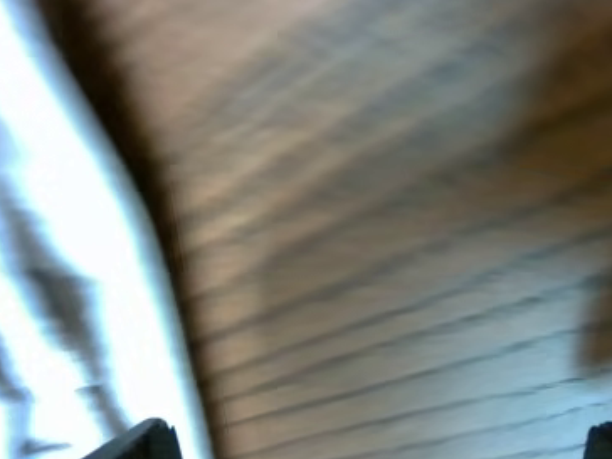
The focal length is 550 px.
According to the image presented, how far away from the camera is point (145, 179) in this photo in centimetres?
12.4

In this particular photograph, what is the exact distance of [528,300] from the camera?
9.9 cm

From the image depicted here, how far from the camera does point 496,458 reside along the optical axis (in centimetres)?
11.4

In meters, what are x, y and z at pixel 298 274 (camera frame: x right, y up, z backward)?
(-0.001, -0.010, -0.117)

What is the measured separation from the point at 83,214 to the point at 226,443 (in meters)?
0.068

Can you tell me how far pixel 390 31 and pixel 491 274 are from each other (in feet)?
0.157

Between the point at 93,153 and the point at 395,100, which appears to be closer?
the point at 395,100

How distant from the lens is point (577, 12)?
0.264ft

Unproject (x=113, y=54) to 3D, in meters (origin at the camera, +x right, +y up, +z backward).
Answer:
(-0.038, 0.035, -0.116)

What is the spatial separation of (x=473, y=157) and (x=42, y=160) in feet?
0.320

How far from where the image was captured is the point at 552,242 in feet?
0.308

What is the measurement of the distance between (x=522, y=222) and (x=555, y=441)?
0.163ft

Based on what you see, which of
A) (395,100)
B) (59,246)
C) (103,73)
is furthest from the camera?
(59,246)

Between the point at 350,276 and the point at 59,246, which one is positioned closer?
the point at 350,276

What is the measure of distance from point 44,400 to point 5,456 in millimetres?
36

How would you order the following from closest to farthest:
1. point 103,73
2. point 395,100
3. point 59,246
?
point 395,100 → point 103,73 → point 59,246

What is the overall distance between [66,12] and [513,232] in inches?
3.86

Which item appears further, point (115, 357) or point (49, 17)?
point (115, 357)

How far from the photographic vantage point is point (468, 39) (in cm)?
8.8

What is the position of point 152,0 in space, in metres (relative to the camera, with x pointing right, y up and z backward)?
(-0.028, 0.043, -0.109)

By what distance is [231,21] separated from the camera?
104 mm

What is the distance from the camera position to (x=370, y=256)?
10.9 cm

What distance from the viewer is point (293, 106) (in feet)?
0.343
